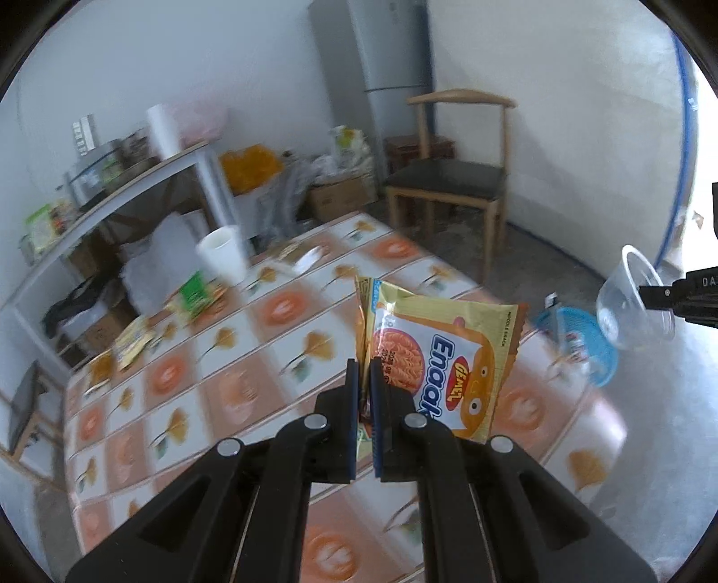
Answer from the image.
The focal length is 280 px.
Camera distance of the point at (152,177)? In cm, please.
57.8
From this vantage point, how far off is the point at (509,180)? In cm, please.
117.1
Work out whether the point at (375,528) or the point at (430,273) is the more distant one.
point at (430,273)
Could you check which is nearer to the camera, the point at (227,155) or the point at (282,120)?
point at (227,155)
